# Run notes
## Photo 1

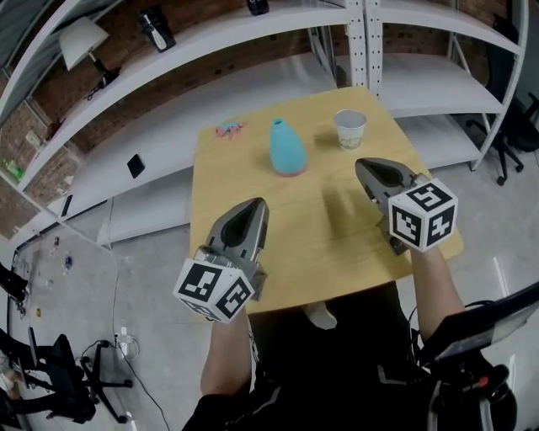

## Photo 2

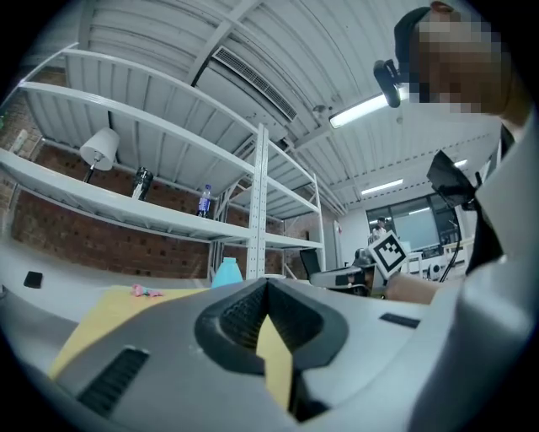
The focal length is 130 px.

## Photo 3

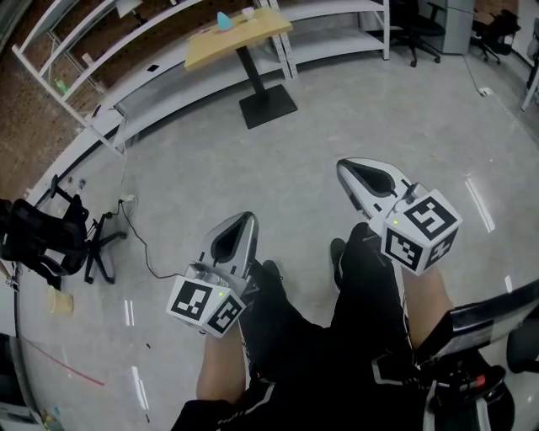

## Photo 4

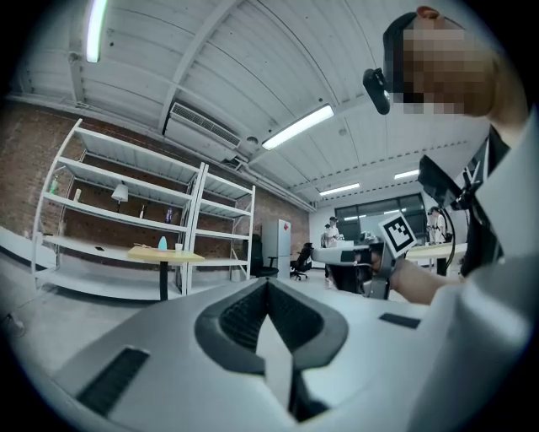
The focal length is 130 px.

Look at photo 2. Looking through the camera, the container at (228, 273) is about 0.23 meters away.
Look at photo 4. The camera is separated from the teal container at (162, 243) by 0.96 meters.
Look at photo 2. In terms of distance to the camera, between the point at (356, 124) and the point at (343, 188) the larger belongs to the point at (343, 188).
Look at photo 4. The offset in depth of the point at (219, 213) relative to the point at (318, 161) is -0.50 meters.
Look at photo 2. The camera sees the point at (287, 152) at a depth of 2.05 meters.
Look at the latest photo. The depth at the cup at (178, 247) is 1.08 meters.
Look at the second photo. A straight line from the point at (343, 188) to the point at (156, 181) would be 3.85 meters long.
